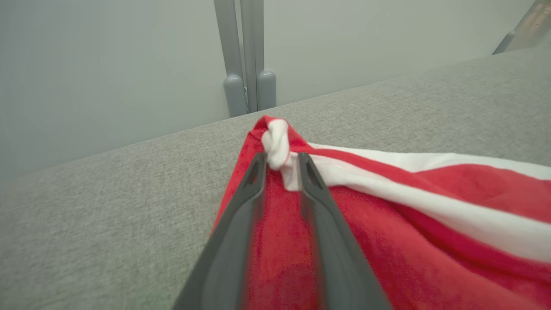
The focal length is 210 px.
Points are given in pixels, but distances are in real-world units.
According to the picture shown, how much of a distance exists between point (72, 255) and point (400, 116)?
0.212m

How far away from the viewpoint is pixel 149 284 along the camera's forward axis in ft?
0.263

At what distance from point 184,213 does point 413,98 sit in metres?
0.198

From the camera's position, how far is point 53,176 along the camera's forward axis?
0.120m

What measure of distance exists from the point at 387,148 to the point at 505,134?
0.101 metres

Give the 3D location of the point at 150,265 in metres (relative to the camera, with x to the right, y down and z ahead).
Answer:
(-0.052, 0.049, 0.085)

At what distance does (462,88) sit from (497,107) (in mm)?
34

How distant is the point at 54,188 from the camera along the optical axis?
11.1 cm

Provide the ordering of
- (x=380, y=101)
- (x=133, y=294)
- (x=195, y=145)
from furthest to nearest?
(x=380, y=101) → (x=195, y=145) → (x=133, y=294)

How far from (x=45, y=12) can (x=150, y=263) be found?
30.1cm

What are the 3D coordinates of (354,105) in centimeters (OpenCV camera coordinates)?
(6.7, -3.6, 17.5)

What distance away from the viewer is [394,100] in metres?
0.179

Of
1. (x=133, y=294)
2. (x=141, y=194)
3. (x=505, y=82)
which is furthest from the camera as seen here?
(x=505, y=82)

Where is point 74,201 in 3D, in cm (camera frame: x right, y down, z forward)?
(-10.4, 2.8, 10.5)

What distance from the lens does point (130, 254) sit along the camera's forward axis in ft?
0.288

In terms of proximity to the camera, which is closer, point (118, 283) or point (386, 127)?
point (118, 283)

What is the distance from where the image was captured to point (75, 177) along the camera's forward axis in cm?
11.9

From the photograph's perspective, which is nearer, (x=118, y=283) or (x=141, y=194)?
(x=118, y=283)

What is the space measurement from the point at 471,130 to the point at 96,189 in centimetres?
24.8

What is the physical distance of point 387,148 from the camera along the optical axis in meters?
0.136

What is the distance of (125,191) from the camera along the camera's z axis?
11.0 cm

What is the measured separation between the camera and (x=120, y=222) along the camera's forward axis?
9.8 cm

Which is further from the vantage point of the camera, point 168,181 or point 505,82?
point 505,82
